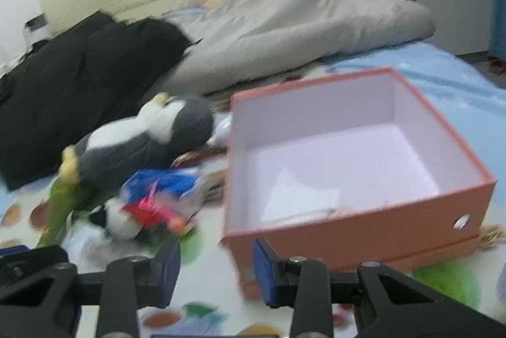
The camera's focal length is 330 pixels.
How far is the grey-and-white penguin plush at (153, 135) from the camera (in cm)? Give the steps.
Physical size ≈ 31.2 cm
Opposite edges: (70, 183), (209, 104)
Size in the image = √((209 − 70)² + (183 − 104)²) = 160 px
Distance = focal length × physical size / size in the image = 330 × 31.2 / 160 = 64.3 cm
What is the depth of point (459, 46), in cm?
167.7
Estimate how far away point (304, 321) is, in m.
0.064
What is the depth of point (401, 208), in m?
0.287
